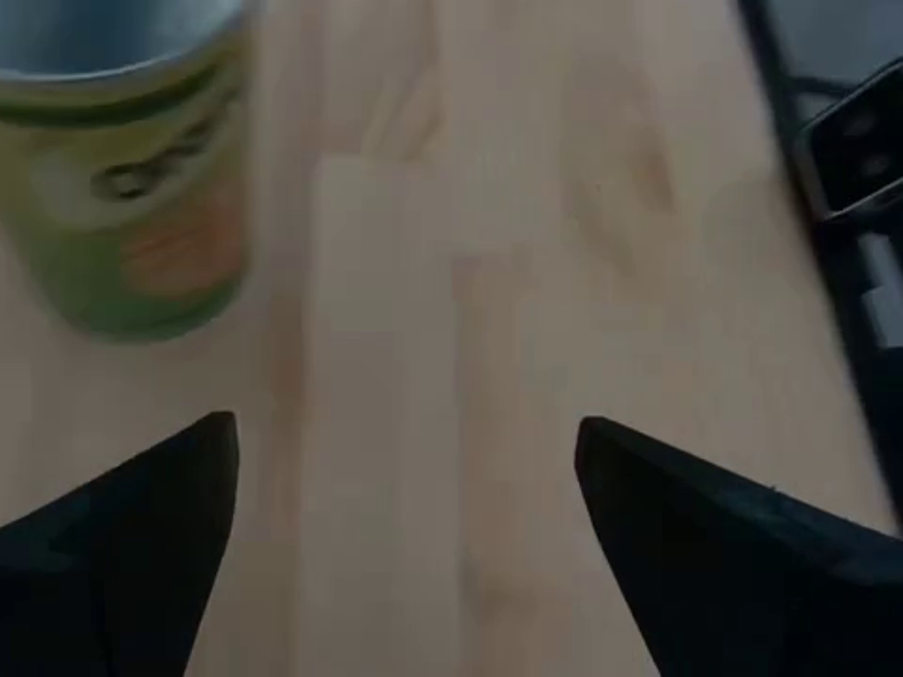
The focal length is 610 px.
Aiming the tool tip at the green can at <98, 170> without moving forward requires 2.2 in to the left and 1.9 in up.
The distance between the lens and the green can at <98, 170> is 4.2 in.
